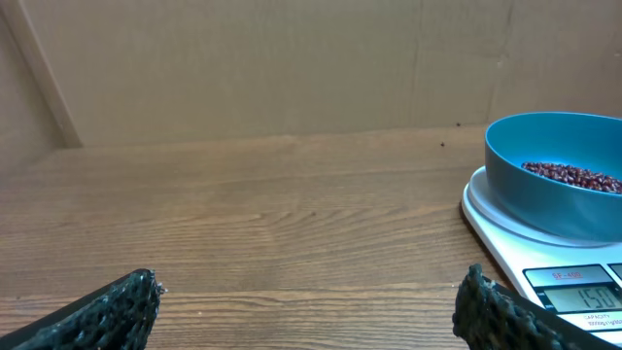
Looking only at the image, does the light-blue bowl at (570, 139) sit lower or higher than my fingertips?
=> higher
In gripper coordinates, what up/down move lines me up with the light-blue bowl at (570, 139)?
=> down: 4.7 centimetres
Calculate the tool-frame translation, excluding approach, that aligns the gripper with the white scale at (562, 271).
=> right: 21.6 centimetres, down: 12.0 centimetres
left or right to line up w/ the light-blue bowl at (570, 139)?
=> right
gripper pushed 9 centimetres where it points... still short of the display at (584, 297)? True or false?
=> true
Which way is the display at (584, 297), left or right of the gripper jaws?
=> right
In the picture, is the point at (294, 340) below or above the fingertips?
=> below
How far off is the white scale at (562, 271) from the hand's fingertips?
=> about 28.1 centimetres
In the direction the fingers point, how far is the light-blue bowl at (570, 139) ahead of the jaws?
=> about 26.6 centimetres
